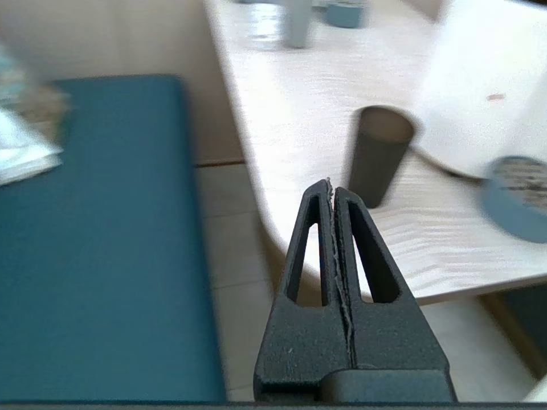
The cup at (376, 154) appears at a camera distance of 42 centimeters.
The straight-line distance between the spot at pixel (480, 312) and the cup at (376, 154) is 112 centimeters.
The z-distance from the camera to the spot at pixel (45, 92) is 105 centimeters.
Seen from the camera, the spot at pixel (480, 312) lies at a depth of 124 centimeters.
